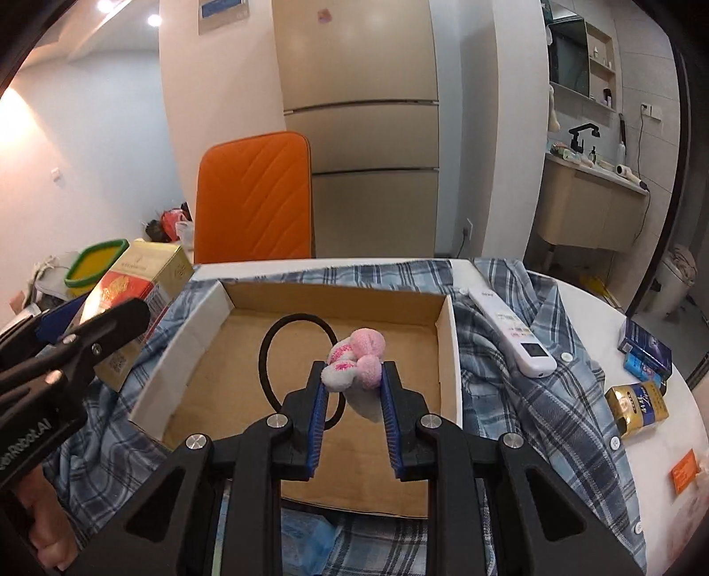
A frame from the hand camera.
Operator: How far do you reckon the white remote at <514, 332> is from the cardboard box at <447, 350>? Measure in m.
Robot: roughly 0.072 metres
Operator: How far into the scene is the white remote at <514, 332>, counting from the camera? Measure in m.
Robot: roughly 0.216 metres
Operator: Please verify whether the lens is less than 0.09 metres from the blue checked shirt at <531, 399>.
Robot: no
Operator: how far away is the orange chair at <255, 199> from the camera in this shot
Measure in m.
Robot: roughly 0.529 metres
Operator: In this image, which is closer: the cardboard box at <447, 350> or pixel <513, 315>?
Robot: the cardboard box at <447, 350>
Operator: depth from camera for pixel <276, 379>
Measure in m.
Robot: roughly 0.228 metres
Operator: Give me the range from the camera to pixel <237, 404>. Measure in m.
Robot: roughly 0.208 metres
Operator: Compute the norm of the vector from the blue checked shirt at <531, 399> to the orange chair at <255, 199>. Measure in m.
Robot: roughly 0.581 metres
